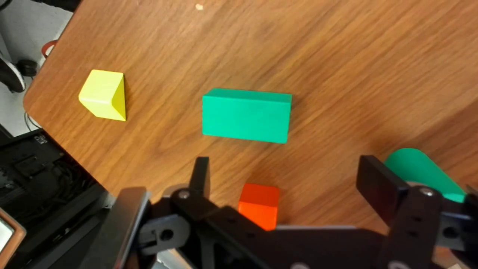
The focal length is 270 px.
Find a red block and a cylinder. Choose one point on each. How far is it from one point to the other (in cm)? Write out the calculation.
Red block: at (259, 205), depth: about 21.2 cm
Cylinder: at (422, 169), depth: about 17.6 cm
Gap in the image plane: about 10.6 cm
Depth gap = 21.2 - 17.6 = 3.6 cm
Straight-line distance = sqrt(gap in the image plane^2 + depth gap^2) = sqrt(10.6^2 + 3.6^2) = 11.2 cm
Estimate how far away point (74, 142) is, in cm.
27.1
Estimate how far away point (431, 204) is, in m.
0.104
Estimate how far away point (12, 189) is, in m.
0.959
